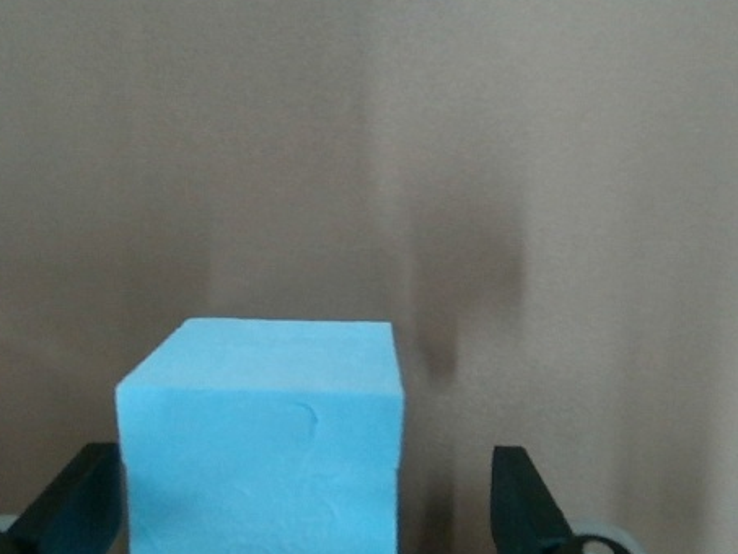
Query: From the camera, how far is the surface at (463,300)? [millimetres] Digits only.
Result: 188
Query: Estimate the distance from the camera to the surface at (367,349). [millimetres] Digits only.
Result: 162
Query: What is the Euclidean distance between the surface at (575,98) and the surface at (321,90)? [millimetres] Digits only.
Result: 72
Query: If you stretched a string from the surface at (463,300) straight to the surface at (385,250), how long would it be? [millimetres] Digits only.
Result: 28
Query: What's the distance to the surface at (435,518) from the camera position? [millimetres] Digits only.
Result: 201
